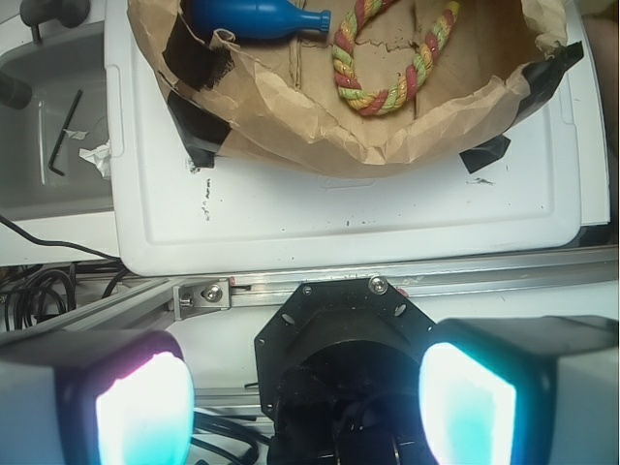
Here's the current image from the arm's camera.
What's the distance from my viewpoint to the metal rail at [455, 279]?
=> Approx. 0.281 meters.
Calculate the distance from the metal rail at [455, 279] to the spot at pixel [386, 131].
=> Approx. 0.144 meters.
Between the spot at pixel [412, 262] and the spot at pixel [92, 260], how much farther out is the latter?
=> Approx. 0.043 meters.
How far is the spot at pixel [321, 62] from me, looking through this camera?
=> Approx. 0.272 meters.
